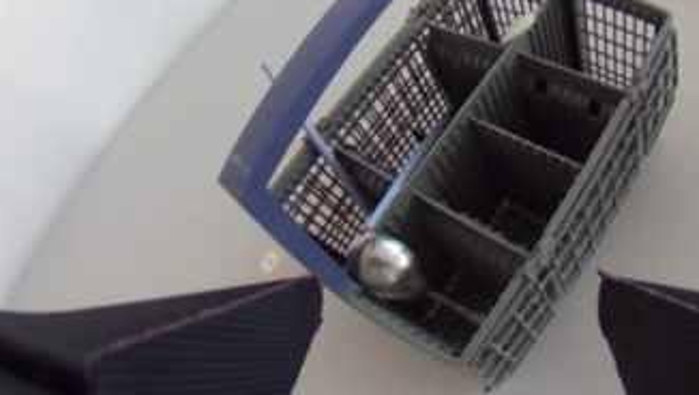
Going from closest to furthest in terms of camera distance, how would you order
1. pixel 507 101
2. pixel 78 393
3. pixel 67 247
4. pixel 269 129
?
pixel 78 393
pixel 269 129
pixel 507 101
pixel 67 247

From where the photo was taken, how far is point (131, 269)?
1.636 feet

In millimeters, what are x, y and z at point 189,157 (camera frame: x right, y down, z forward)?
(-182, -41, 529)

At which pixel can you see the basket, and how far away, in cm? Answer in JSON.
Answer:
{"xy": [500, 134], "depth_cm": 23.7}

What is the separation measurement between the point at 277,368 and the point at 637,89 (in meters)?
0.209

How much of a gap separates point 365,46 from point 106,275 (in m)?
0.392

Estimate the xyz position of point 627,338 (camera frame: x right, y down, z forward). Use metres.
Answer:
(0.054, 0.030, 0.084)

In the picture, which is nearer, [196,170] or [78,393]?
[78,393]

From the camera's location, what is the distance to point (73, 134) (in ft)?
1.990

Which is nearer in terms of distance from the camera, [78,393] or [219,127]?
[78,393]

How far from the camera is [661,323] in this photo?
2.74 inches

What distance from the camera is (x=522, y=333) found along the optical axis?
0.755 ft

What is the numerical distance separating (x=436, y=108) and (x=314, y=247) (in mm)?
175

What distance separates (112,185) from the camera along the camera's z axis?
58.8 cm

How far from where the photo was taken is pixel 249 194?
0.163 metres

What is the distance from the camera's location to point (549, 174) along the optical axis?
0.780 ft

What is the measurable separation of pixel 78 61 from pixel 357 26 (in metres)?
0.560

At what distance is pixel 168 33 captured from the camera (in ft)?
2.067
